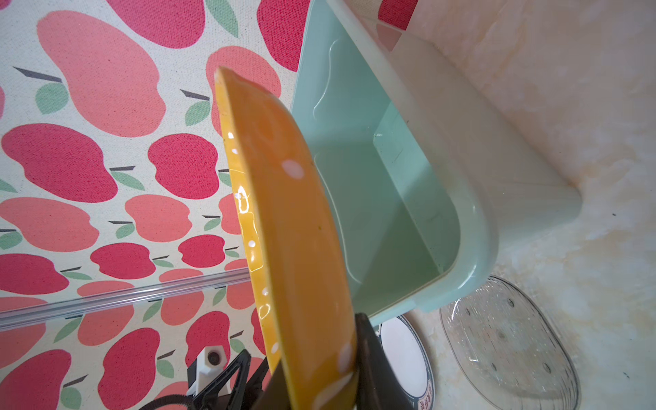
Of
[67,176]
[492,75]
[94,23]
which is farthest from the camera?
[67,176]

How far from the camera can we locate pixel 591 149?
0.211m

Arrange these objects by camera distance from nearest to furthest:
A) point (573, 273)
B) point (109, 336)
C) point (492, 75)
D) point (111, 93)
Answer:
point (573, 273) < point (492, 75) < point (111, 93) < point (109, 336)

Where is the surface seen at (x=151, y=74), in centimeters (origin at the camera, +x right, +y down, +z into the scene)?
(-30.1, -18.8, 38.3)

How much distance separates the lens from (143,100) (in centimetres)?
40.6

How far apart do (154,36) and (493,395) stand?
26.76 inches

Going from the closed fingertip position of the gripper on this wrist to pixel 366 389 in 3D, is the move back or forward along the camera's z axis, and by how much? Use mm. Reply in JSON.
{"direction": "back", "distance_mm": 31}

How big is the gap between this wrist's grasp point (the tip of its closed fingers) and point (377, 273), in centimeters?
26.5

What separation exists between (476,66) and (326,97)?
0.207m

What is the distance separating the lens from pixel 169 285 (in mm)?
812

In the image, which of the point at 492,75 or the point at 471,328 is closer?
the point at 492,75

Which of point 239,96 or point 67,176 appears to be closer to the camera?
point 239,96

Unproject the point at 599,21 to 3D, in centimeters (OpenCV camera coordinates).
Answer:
(23.8, -14.5, 20.3)

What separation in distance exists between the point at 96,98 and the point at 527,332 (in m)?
0.697

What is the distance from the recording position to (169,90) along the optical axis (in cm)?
40.6

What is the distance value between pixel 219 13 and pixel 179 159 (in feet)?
0.960

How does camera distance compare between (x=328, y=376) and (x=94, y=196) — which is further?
(x=94, y=196)

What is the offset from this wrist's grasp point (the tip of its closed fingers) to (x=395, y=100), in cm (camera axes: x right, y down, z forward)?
(4.7, -11.4, 6.9)

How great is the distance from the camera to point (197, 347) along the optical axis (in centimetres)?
74.3

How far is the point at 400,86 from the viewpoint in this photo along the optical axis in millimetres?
161

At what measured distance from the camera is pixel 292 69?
437 mm

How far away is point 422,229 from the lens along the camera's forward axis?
15.90 inches

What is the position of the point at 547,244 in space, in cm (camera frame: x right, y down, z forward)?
(23.0, 4.9, 24.5)

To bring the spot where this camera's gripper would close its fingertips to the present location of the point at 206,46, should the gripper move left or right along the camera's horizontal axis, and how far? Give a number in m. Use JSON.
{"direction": "left", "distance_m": 0.204}

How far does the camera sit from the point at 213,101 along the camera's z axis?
1.438ft

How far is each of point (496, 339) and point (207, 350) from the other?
40.1 centimetres

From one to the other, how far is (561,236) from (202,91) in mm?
553
